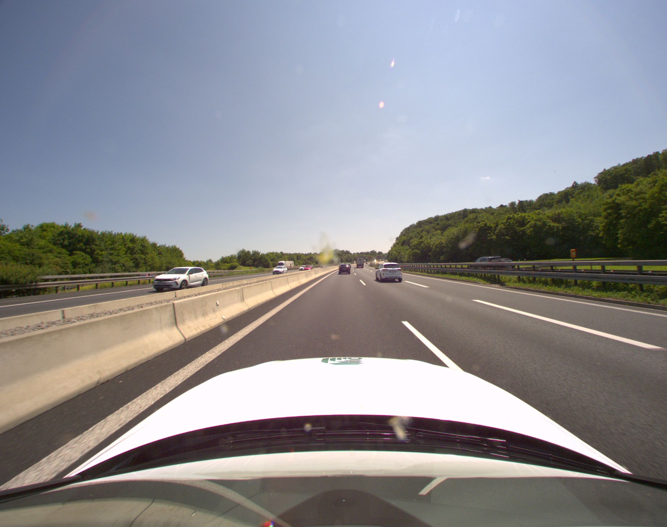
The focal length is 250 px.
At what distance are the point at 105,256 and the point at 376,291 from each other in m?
67.4

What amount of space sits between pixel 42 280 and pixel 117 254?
2046 inches

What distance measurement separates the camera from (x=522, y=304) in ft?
30.1

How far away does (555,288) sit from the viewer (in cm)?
1246

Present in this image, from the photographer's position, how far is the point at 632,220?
34.7 m

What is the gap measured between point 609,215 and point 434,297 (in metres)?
50.7

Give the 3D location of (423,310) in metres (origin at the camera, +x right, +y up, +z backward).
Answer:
(2.93, -1.49, -8.12)

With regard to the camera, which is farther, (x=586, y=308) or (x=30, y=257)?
(x=30, y=257)

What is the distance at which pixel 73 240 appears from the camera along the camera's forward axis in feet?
161

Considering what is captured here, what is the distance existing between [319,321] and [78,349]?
447 cm

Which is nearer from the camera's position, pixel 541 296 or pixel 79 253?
pixel 541 296

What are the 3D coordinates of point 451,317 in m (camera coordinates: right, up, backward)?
(3.32, -1.50, -7.02)

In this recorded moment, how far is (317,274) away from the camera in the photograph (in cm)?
3192

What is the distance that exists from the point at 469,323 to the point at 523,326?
1.16 meters

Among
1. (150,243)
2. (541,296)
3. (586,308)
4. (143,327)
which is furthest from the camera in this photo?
(150,243)

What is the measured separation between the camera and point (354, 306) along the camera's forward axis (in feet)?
29.8

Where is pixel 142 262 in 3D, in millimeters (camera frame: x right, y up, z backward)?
(-49683, 265, -66345)

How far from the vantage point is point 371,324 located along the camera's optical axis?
20.7 feet

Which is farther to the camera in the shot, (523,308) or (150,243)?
(150,243)

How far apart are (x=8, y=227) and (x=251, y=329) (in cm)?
6287

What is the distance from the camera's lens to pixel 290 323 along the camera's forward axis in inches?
256

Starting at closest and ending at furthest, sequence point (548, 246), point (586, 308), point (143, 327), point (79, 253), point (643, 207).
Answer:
point (143, 327), point (586, 308), point (643, 207), point (79, 253), point (548, 246)

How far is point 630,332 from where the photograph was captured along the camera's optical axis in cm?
526
